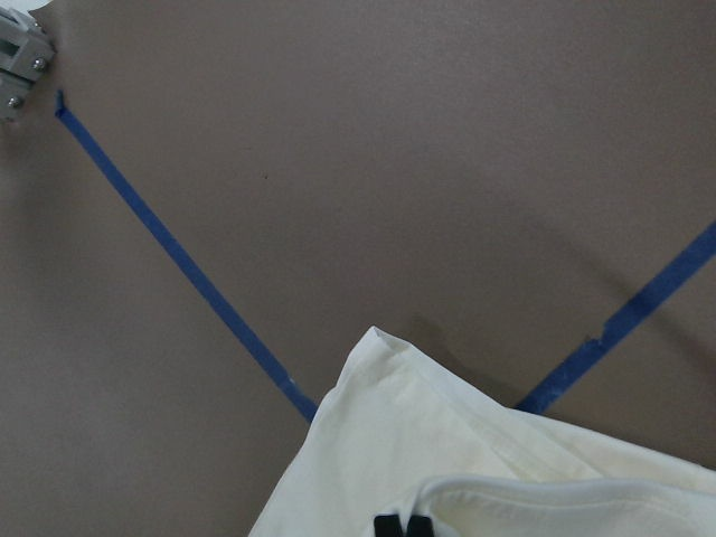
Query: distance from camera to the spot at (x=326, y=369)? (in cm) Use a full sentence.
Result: The spot at (x=326, y=369) is at a depth of 28.0 centimeters.
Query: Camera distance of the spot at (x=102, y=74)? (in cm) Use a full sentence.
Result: The spot at (x=102, y=74) lies at roughly 34.8 centimeters from the camera.
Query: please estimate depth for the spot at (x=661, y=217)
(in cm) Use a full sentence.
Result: From the lens, the spot at (x=661, y=217) is about 22.8 centimeters away.
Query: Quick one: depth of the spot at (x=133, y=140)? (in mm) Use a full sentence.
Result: The z-distance from the camera to the spot at (x=133, y=140) is 336 millimeters.
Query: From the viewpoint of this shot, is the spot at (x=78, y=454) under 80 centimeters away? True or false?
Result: true
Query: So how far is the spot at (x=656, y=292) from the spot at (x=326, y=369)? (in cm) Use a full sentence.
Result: From the spot at (x=656, y=292) to the spot at (x=326, y=369) it is 16.4 centimeters.
